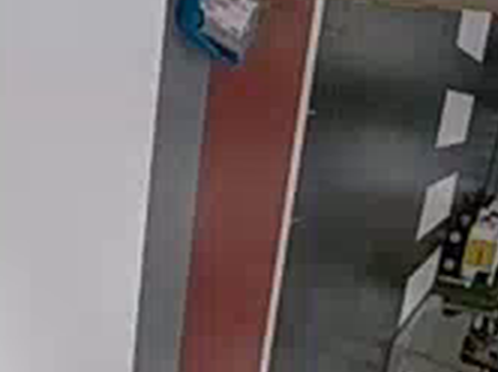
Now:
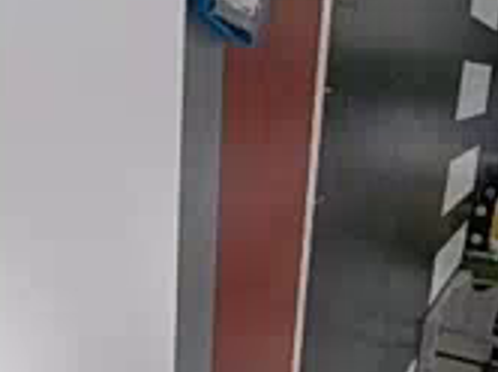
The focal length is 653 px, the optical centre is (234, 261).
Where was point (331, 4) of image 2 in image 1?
[319, 28]
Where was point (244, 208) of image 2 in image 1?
[220, 224]
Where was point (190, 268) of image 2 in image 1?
[162, 281]
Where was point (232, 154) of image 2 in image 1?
[211, 170]
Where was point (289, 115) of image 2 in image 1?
[271, 135]
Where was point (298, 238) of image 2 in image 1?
[272, 256]
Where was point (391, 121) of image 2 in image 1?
[372, 145]
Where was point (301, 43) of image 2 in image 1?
[287, 65]
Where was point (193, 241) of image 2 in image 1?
[167, 255]
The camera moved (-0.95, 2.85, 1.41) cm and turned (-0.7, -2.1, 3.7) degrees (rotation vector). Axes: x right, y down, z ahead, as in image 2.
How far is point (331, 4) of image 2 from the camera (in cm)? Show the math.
In image 1: (319, 28)
Lens distortion: small
Corrected for the turn = (319, 28) rotated by (0.7, 2.1, -3.7) degrees = (328, 12)
Parallax in y = 12 - 4 = 8 px, too small to triangulate
Depth by eye ≈ 285.5 cm
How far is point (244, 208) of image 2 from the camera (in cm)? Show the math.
In image 1: (220, 224)
Lens distortion: small
Corrected for the turn = (220, 224) rotated by (0.7, 2.1, -3.7) degrees = (241, 216)
Parallax in y = 216 - 208 = 8 px, too small to triangulate
Depth by eye ≈ 243.1 cm
